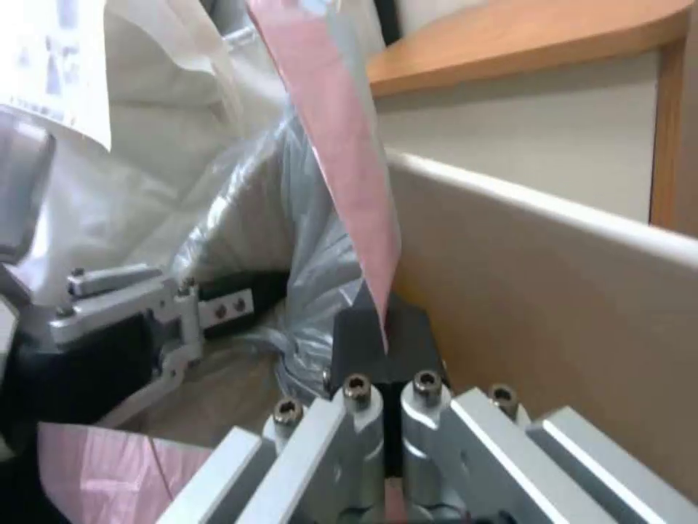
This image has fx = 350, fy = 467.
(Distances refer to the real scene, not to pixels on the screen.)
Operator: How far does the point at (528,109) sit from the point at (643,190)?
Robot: 9.8 centimeters
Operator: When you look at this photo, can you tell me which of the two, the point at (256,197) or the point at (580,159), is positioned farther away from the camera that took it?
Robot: the point at (580,159)
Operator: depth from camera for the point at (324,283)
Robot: 15.9 centimeters
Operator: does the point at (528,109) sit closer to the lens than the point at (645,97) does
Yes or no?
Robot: no
